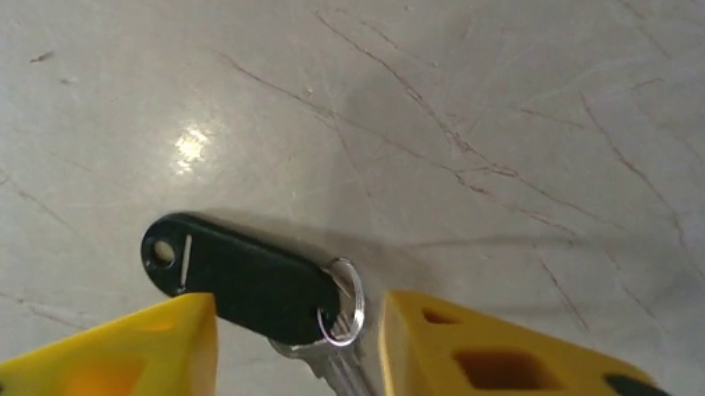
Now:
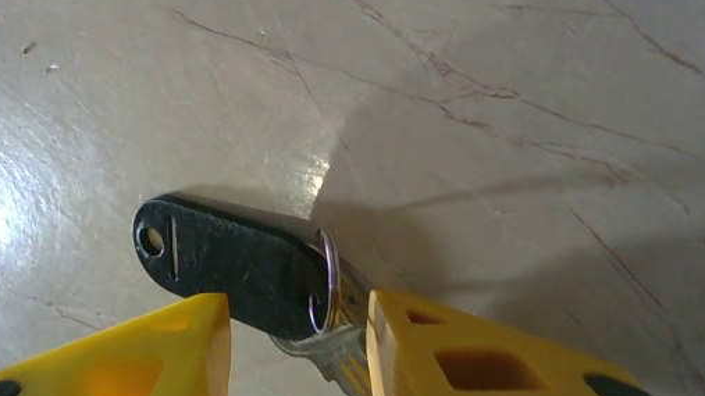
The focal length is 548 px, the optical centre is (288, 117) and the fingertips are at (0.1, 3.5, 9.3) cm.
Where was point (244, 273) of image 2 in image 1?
[257, 288]
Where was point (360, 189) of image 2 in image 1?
[376, 229]
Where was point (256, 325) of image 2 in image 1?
[258, 331]
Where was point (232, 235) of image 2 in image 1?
[250, 256]
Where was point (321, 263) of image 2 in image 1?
[334, 284]
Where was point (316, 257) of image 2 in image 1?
[329, 280]
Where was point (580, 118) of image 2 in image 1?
[559, 197]
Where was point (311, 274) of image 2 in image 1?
[324, 293]
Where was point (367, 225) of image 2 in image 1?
[376, 257]
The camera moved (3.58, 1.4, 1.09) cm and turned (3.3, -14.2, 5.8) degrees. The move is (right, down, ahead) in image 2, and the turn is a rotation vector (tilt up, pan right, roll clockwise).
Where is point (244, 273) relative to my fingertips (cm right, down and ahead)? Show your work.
In image 1: (257, 288)
Lens distortion: small
Without the rotation = (257, 288) rotated by (-3.3, 14.2, -5.8) degrees = (415, 323)
Disparity in x = 415 − 244 = 171 px
Pixels from centre = 415 − 288 = 127 px
Depth = (focal length × move right − pixels from centre × move ahead) ÷ disparity = (548 × 3.58 − 127 × 1.09) ÷ 171 = (1961.84 − 138.43) ÷ 171 = 1823.41 ÷ 171 = 10.7 cm
Right of the camera = (x − centre x) × depth ÷ focal length = (244 − 288) × 10.7 ÷ 548 = -0.9 cm
Down from the camera = (y − centre y) × depth ÷ focal length = (273 − 117) × 10.7 ÷ 548 = 3.0 cm
From the fingertips = (right, down, depth) − fingertips = (-0.9, 3.0, 10.7) − (0.1, 3.5, 9.3) = (-1.0, -0.5, 1.4) cm
Between the fingers? maybe
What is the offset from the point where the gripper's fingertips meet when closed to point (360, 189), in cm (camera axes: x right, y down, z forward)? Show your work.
In image 1: (376, 229)
Lens distortion: small
Without the rotation = (376, 229) rotated by (-3.3, 14.2, -5.8) degrees = (540, 255)
Disparity in x = 540 − 360 = 180 px
Pixels from centre = 540 − 288 = 252 px
Depth = (focal length × move right − pixels from centre × move ahead) ÷ disparity = (548 × 3.58 − 252 × 1.09) ÷ 180 = (1961.84 − 274.68) ÷ 180 = 1687.16 ÷ 180 = 9.4 cm
Right of the camera = (x − centre x) × depth ÷ focal length = (360 − 288) × 9.4 ÷ 548 = 1.2 cm
Down from the camera = (y − centre y) × depth ÷ focal length = (189 − 117) × 9.4 ÷ 548 = 1.2 cm
From the fingertips = (right, down, depth) − fingertips = (1.2, 1.2, 9.4) − (0.1, 3.5, 9.3) = (1.1, -2.3, 0.1) cm
Between the fingers? no
